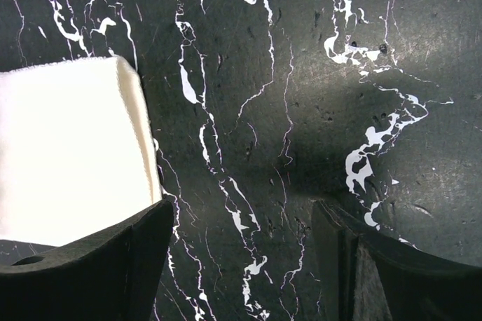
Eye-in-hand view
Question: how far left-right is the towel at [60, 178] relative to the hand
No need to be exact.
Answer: left 160mm

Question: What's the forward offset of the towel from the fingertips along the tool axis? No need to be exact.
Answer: 81mm

